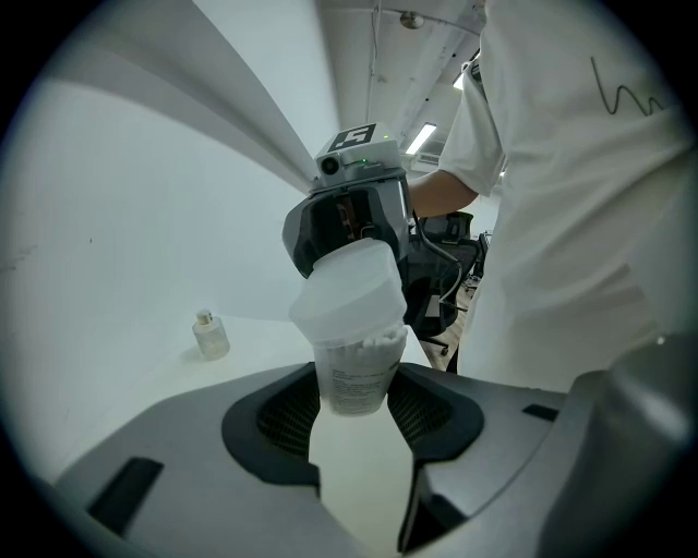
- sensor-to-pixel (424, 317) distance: 1027 mm
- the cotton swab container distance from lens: 72 mm
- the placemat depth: No placemat in view
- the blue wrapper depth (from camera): No blue wrapper in this image
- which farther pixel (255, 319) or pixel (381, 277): Pixel (255, 319)
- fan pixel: Not in view
